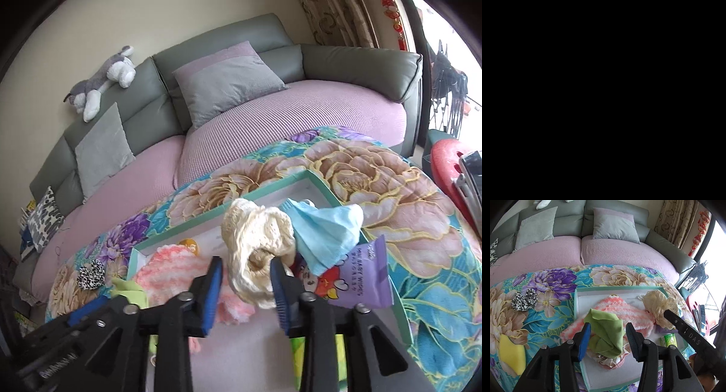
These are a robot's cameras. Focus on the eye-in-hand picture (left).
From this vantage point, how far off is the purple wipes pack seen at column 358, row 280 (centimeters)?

11.5 centimeters or so.

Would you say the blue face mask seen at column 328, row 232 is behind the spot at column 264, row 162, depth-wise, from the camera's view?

no

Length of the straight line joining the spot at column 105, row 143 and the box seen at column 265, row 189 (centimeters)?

They're about 89.4 centimeters apart.

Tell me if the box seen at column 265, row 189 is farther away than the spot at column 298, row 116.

no

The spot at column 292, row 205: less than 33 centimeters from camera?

yes

